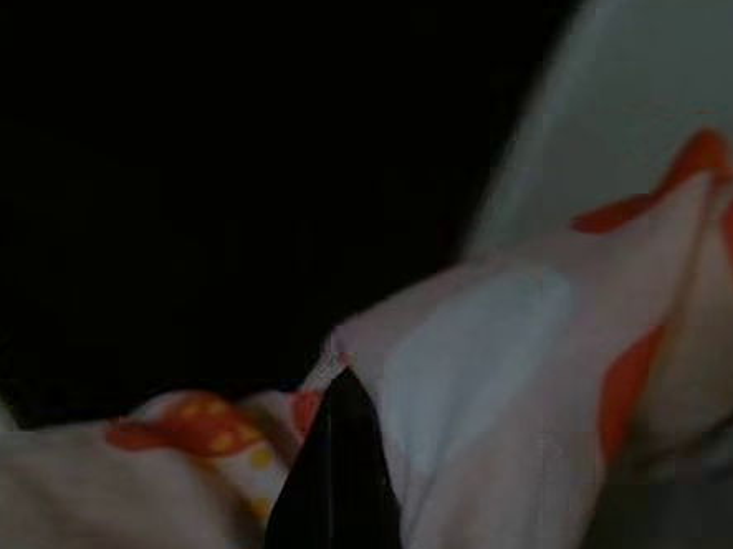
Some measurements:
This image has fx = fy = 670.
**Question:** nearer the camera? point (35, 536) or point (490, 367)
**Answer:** Point (490, 367).

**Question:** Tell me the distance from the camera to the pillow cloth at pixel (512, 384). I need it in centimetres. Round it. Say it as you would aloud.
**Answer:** Seven centimetres.

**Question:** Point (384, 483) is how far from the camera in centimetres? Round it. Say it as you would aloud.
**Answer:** Eight centimetres.

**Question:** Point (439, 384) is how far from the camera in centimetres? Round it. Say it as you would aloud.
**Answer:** Seven centimetres.

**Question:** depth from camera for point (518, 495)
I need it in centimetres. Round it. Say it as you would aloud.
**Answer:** Six centimetres.

